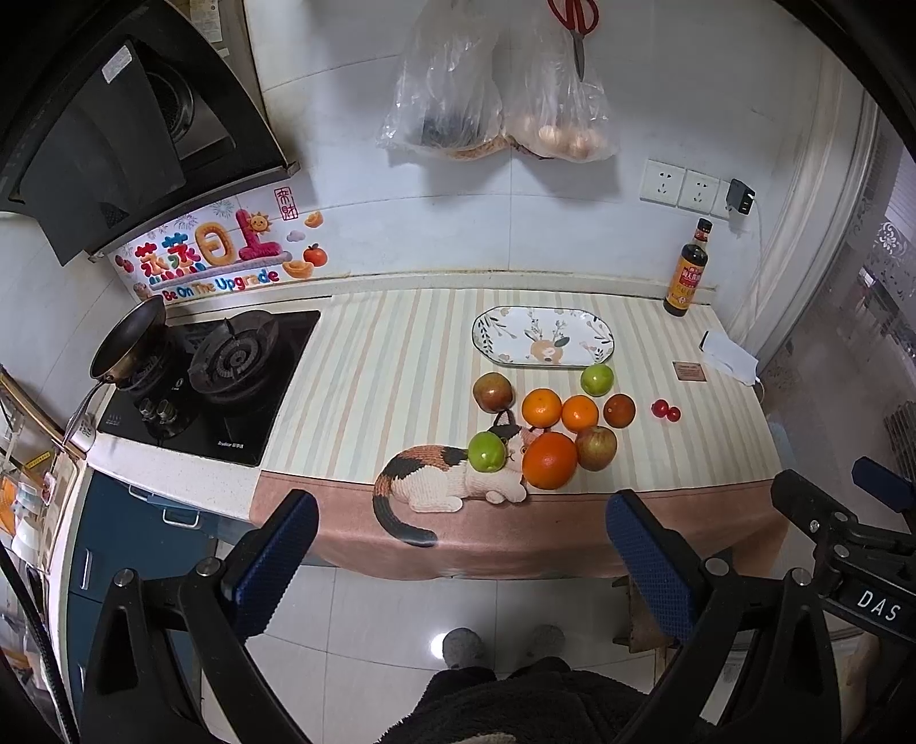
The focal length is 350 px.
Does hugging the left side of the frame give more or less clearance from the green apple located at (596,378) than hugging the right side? more
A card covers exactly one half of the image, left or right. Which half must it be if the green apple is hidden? right
